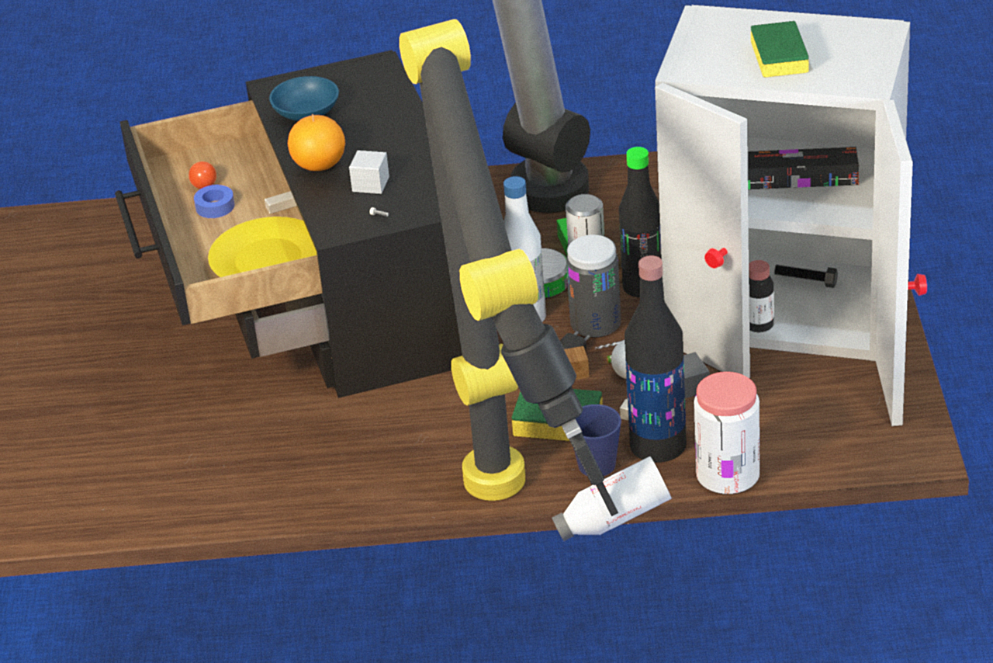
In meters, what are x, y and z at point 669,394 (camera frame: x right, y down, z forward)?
(0.225, 0.082, 3.219)

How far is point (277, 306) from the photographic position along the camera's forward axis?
11.264 feet

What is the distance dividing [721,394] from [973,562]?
1.360 meters

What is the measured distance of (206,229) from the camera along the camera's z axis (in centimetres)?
348.3

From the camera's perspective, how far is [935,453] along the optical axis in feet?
10.695

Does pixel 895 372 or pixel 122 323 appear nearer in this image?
pixel 895 372

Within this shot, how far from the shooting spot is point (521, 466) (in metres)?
3.248

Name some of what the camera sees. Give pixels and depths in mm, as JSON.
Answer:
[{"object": "plate", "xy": [260, 245], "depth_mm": 3435}]

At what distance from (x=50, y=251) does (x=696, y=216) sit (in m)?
1.060

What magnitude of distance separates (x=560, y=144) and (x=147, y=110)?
7.392 feet

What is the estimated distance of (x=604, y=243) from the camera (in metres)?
3.456

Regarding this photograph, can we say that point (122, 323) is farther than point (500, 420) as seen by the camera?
Yes

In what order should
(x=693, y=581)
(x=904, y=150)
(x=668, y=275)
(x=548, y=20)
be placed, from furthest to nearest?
(x=548, y=20) → (x=693, y=581) → (x=668, y=275) → (x=904, y=150)

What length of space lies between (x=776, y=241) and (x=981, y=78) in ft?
7.128

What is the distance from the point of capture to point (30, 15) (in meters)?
6.127

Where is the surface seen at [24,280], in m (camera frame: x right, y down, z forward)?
(-0.709, -0.076, 3.717)

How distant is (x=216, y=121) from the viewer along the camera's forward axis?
3635mm

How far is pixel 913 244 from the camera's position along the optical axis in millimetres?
5114
